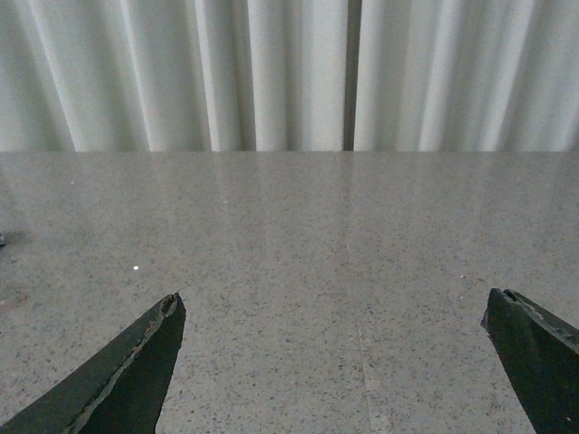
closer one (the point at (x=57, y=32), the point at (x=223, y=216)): point at (x=223, y=216)
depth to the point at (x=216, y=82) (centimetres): 64.4
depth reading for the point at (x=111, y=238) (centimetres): 43.4
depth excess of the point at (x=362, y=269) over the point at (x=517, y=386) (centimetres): 28.9
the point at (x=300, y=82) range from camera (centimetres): 67.5
